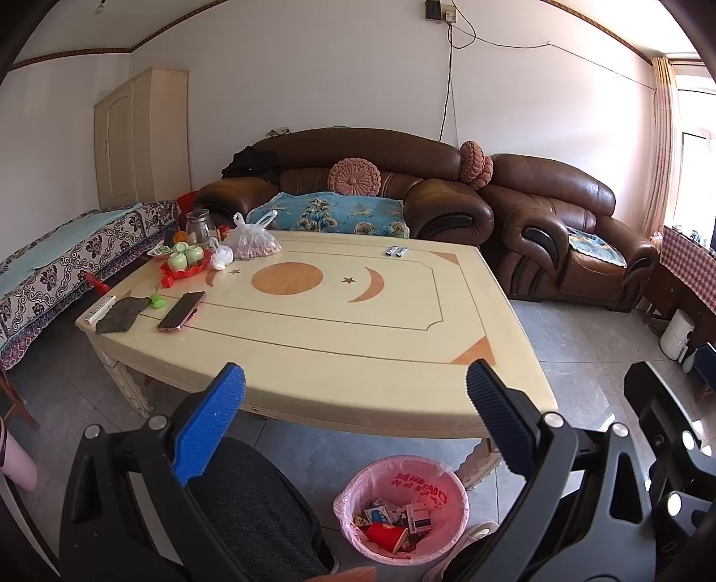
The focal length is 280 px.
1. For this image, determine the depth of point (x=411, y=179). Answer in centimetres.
184.0
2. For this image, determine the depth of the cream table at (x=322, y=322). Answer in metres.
0.610
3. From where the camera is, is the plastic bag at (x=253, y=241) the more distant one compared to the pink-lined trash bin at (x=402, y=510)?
yes
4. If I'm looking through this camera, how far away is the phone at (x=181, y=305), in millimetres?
608
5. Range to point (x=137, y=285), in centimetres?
70.9
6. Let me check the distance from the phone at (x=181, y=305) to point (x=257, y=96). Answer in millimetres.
2283
